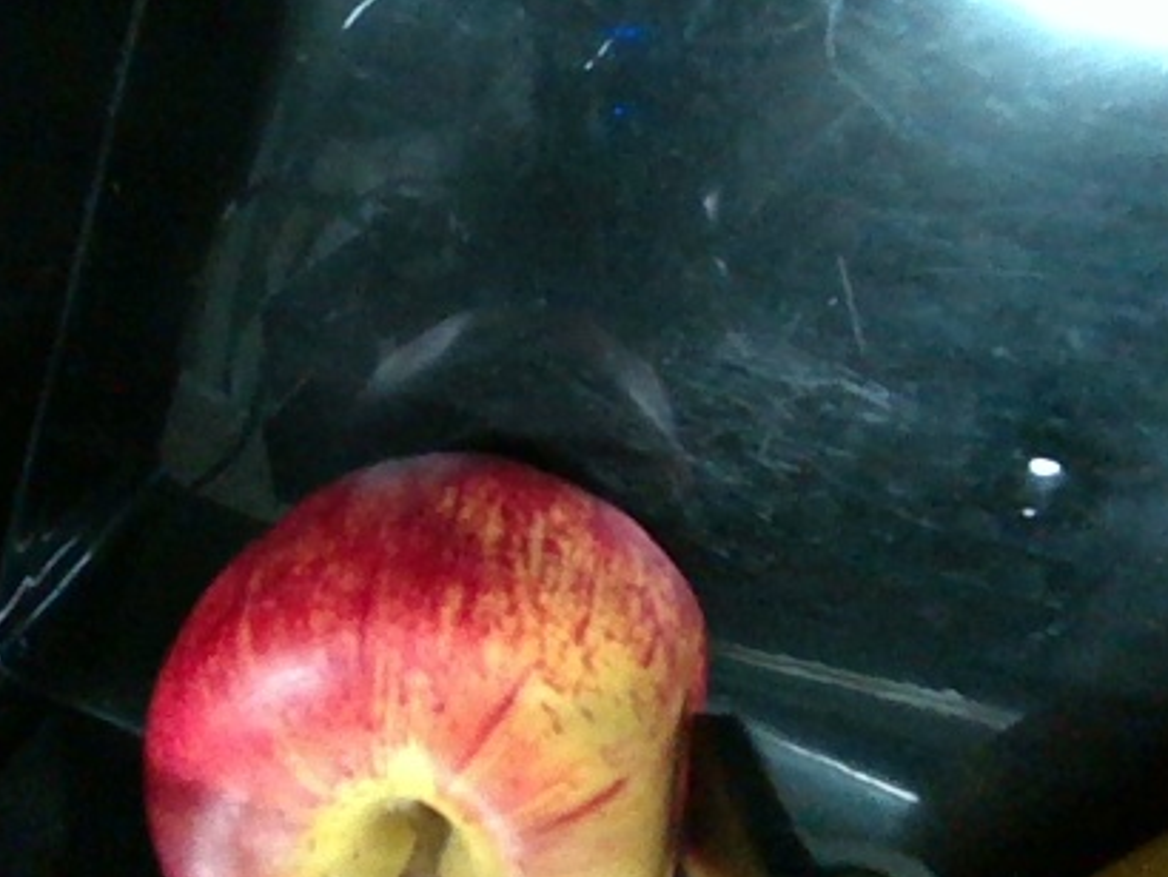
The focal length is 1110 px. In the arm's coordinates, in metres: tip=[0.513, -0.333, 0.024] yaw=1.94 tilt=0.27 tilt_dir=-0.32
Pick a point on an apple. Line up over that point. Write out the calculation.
Apple: pixel (423, 704)
Going straight down, the gripper lands at: (372, 776)
Error right in the image ≈ 0.015 m
Error up in the image ≈ 0.038 m
Image right, in the arm's axes = (cos(yaw), sin(yaw)) = (cos(1.94), sin(1.94)) = (-0.361, 0.933)
Image up, in the arm's axes = (-sin(yaw), cos(yaw)) = (-0.933, -0.361)
Move = error right * image right + error up * image up = 0.015 * (-0.361, 0.933) + 0.038 * (-0.933, -0.361) = (-0.041, 0.000) m
Goal = tip + move = (0.513, -0.333) + (-0.041, 0.000) = (0.472, -0.333) m
Distance to move = sqrt((-0.041)^2 + 0.000^2) = 0.041 m
Already lined up (within 0.02 m)? 0.041 >= 0.02, so no
